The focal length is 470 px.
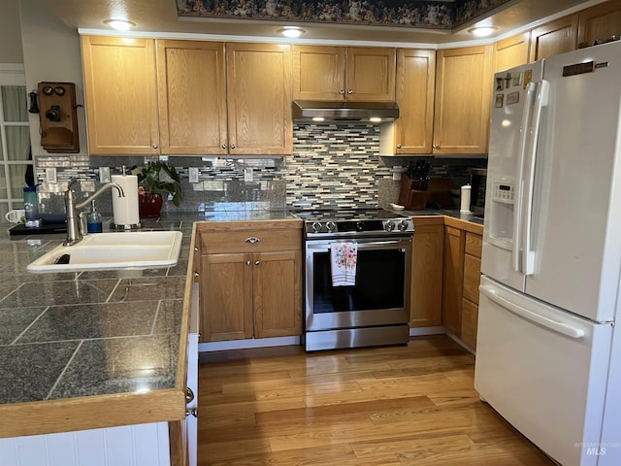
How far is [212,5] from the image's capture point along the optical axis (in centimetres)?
299

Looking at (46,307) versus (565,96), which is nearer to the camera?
(46,307)

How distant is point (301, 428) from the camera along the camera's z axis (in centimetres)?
238

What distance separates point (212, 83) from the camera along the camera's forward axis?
3.28m

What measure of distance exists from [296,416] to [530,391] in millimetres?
1152

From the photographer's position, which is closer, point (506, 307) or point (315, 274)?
point (506, 307)

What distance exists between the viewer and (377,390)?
2.76m

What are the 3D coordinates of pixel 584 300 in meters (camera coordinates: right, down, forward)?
(1.05, 0.26, 1.81)

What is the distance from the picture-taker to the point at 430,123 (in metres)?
3.58

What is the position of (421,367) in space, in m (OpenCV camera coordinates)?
(0.72, 0.88, 3.08)

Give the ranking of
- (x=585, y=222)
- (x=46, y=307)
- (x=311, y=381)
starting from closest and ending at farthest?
(x=46, y=307) → (x=585, y=222) → (x=311, y=381)

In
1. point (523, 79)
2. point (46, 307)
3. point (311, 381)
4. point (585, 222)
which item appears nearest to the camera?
point (46, 307)

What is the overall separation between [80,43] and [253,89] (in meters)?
1.20

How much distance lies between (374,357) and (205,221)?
1.46 metres

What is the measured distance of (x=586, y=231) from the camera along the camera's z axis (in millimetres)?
1784

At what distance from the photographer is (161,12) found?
2.77 m

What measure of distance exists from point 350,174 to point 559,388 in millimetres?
2307

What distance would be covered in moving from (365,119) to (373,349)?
1.74 m

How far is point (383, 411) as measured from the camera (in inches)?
100

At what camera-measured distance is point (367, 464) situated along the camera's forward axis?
210 centimetres

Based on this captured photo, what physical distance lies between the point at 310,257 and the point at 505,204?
4.34 feet

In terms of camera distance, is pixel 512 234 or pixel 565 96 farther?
pixel 512 234

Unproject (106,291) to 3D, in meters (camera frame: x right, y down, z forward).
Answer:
(-0.63, 0.18, 1.46)
